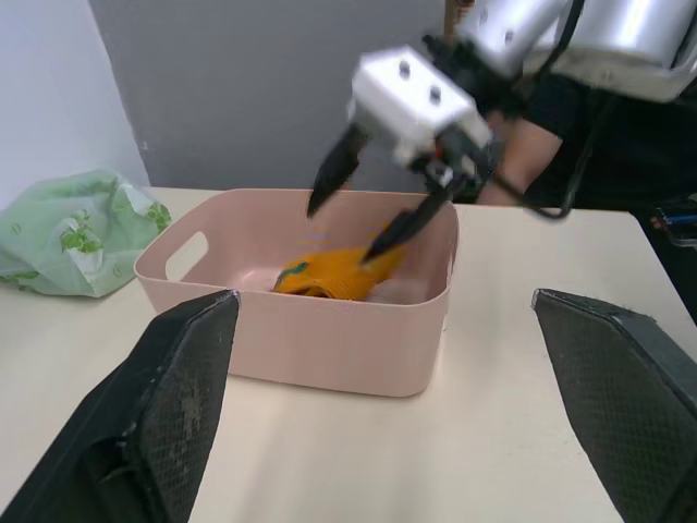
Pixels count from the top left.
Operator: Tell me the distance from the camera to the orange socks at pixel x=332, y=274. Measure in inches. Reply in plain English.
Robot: I'd say 14.1in.
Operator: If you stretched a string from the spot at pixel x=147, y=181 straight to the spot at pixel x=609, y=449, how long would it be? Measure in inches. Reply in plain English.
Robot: 35.3in
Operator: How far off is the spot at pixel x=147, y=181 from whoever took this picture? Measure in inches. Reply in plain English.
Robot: About 32.9in from the camera.
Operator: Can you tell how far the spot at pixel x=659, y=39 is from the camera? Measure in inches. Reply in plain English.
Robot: Approximately 8.6in.
